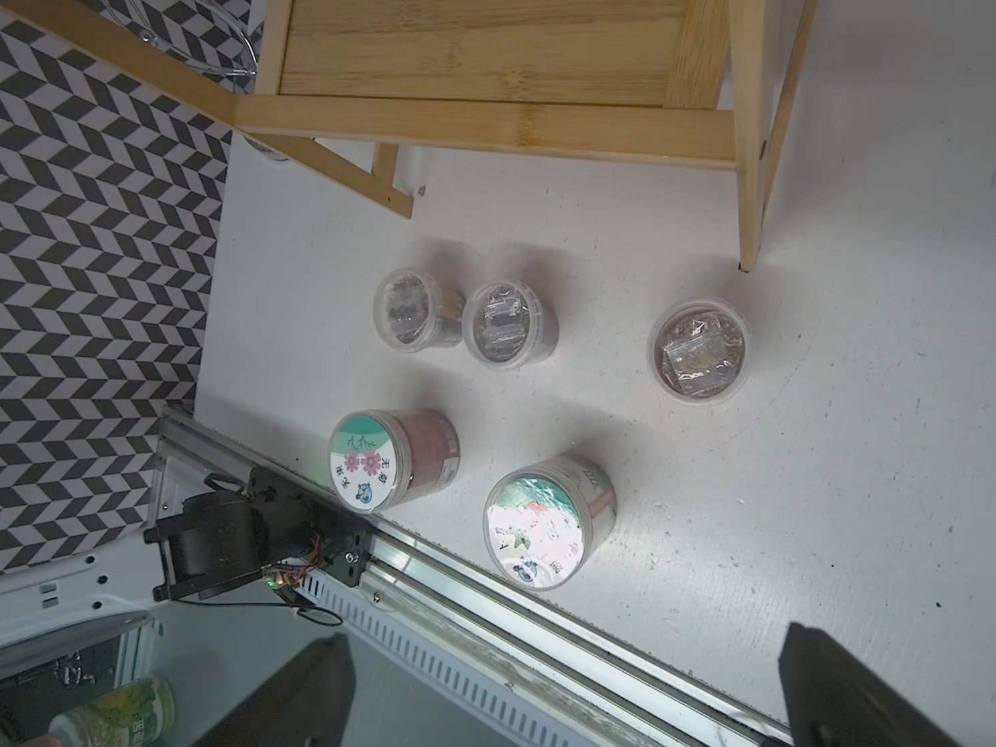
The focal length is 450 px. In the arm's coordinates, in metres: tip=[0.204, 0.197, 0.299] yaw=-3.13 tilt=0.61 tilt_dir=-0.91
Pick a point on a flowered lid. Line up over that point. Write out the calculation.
Flowered lid: at (362, 447)
Spot straight below the gripper: (682, 470)
Gap right in the image ≈ -0.248 m
Gap up in the image ≈ 0.012 m
Image right, in the arm's axes = (cos(yaw), sin(yaw)) = (cos(-3.13), sin(-3.13)) = (-1.000, -0.012)
Image up, in the arm's axes = (-sin(yaw), cos(yaw)) = (0.012, -1.000)
Move = gap right × image right + gap up × image up = -0.248 × (-1.000, -0.012) + 0.012 × (0.012, -1.000) = (0.248, -0.009) m
Target = tip + move = (0.204, 0.197) + (0.248, -0.009) = (0.452, 0.188) m
Length of the move = √(0.248² + (-0.009)²) = 0.248 m
Already lined up (within 0.02 m)? 0.248 ≥ 0.02, so no
